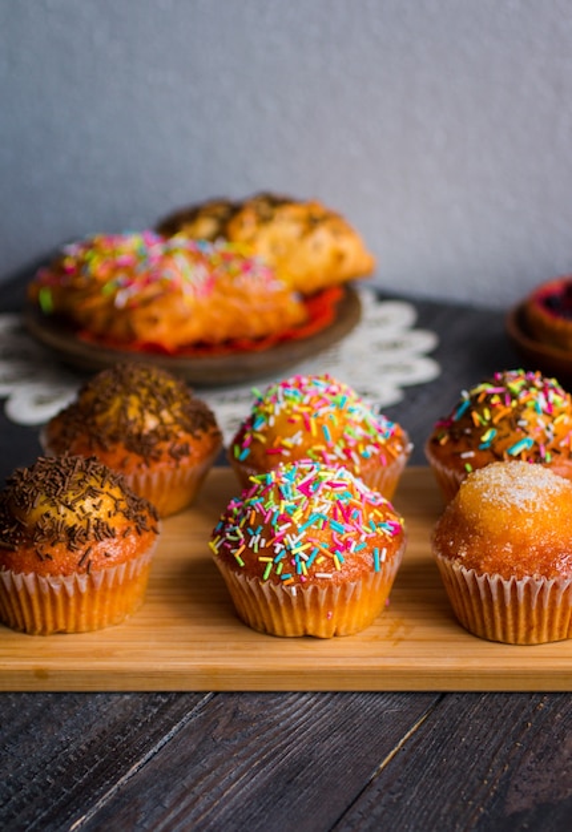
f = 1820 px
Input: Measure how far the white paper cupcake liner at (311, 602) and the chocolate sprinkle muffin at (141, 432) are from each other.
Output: 128 millimetres
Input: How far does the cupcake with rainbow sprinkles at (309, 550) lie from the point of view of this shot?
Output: 662 millimetres
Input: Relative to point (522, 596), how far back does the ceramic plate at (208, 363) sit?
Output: 286 millimetres
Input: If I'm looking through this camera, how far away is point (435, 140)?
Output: 1133 millimetres
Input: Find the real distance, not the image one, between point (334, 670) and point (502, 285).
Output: 555 millimetres
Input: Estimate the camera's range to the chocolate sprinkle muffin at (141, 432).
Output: 753 millimetres
